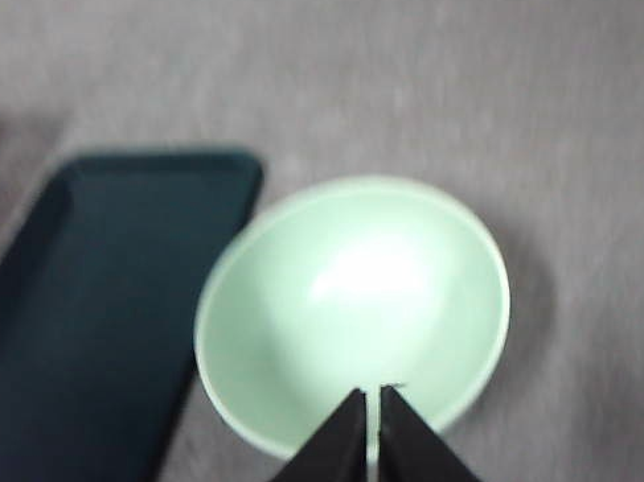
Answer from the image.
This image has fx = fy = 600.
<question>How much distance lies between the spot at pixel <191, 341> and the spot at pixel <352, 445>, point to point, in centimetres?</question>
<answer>Approximately 23.1cm</answer>
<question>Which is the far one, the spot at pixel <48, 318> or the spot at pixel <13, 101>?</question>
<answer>The spot at pixel <13, 101></answer>
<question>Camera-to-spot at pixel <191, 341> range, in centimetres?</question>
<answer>Approximately 31.6cm</answer>
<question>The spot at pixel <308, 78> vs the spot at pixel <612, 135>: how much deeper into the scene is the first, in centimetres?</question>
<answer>Approximately 9.6cm</answer>
